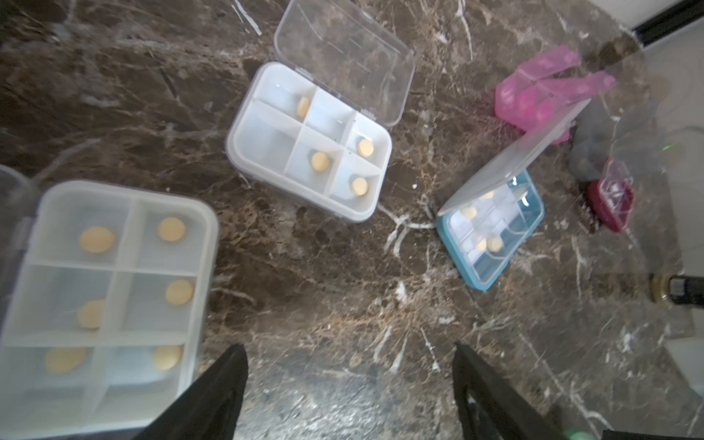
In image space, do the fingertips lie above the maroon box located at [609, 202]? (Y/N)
N
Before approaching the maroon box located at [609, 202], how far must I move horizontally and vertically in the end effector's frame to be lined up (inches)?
Right 11.8in / down 0.9in
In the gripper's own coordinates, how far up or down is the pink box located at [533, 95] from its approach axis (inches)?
Up 3.2in
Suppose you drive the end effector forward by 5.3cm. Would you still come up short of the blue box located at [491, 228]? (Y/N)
Y
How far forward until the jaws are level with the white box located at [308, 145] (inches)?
3.7in
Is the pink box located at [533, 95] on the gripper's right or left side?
Right
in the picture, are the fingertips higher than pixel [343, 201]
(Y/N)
N
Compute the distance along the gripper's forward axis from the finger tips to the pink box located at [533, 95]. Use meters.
0.207m
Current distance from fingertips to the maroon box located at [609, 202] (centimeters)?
36.0cm
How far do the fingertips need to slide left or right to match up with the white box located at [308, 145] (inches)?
Left 1.0in
